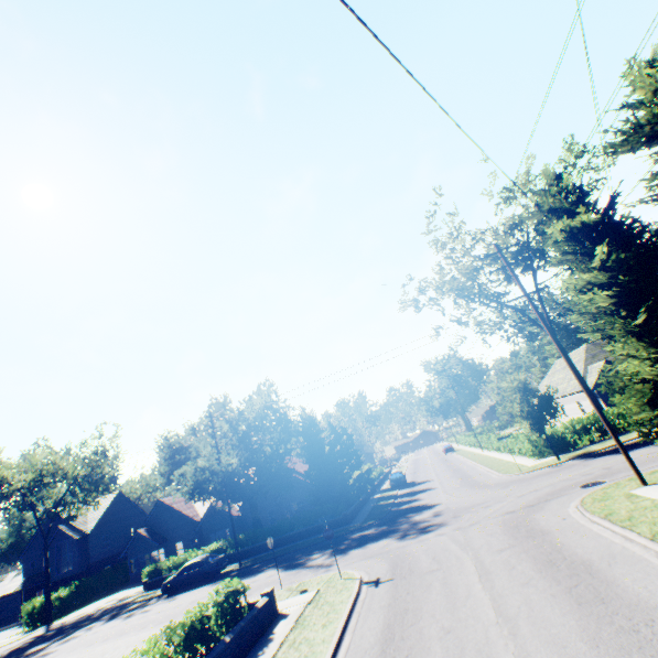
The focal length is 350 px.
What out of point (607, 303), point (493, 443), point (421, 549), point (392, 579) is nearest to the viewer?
point (607, 303)

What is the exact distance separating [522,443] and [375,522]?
46.2ft

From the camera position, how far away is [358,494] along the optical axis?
3627cm

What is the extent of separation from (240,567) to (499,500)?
63.5 feet

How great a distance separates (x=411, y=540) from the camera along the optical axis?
17980 millimetres

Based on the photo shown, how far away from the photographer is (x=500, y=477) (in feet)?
85.1

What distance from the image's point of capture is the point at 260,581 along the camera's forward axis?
20585 mm

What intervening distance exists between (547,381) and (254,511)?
42046 millimetres

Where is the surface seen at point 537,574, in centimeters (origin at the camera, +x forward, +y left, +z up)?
(1022, -583, -690)

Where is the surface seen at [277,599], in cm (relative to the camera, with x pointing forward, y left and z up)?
(1596, 234, -1202)

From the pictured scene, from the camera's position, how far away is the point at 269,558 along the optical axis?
2627cm

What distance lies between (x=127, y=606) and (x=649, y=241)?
3953 centimetres

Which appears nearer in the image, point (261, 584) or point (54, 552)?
point (261, 584)

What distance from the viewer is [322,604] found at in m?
13.4

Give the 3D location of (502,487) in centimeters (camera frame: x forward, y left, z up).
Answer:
(2262, -1081, -994)

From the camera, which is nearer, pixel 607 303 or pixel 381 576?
pixel 607 303

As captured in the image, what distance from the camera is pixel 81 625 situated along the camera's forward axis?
26.5m

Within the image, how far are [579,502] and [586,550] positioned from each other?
4804mm

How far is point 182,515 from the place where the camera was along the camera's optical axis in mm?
42449

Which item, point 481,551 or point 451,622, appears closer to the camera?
point 451,622

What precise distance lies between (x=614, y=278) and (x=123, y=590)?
50516mm

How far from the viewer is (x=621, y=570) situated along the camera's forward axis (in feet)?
29.6

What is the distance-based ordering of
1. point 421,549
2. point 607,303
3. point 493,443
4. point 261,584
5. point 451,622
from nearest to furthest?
point 451,622 < point 607,303 < point 421,549 < point 261,584 < point 493,443
